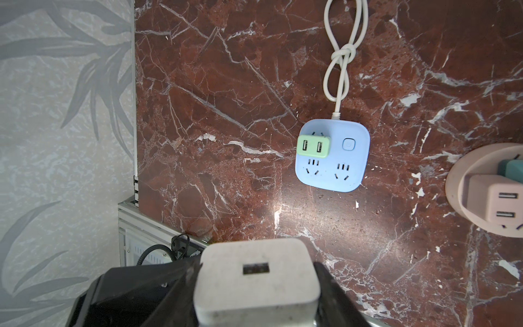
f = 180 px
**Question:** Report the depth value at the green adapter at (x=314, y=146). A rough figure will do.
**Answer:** It's about 24 cm away.

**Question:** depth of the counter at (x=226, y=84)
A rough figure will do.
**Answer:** Depth: 35 cm.

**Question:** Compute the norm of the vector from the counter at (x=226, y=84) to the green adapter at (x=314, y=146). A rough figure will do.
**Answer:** Just about 21 cm.

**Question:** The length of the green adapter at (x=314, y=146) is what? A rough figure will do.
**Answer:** It's 4 cm long.

